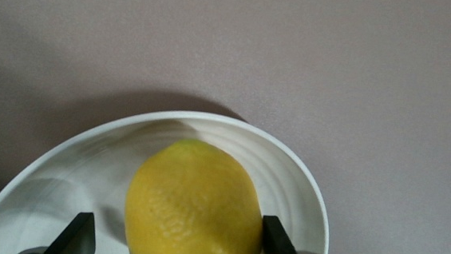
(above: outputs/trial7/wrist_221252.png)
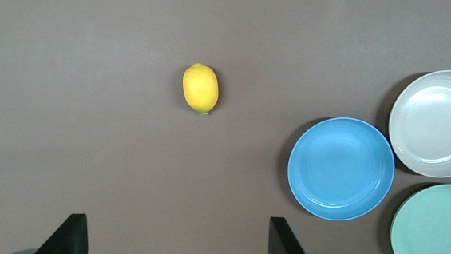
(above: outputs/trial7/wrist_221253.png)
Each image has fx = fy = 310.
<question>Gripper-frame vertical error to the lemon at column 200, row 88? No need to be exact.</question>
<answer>Up 0.08 m.</answer>
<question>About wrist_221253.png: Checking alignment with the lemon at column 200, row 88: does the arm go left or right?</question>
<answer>Right.</answer>
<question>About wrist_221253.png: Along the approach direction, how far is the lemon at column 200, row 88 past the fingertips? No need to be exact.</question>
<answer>0.39 m.</answer>
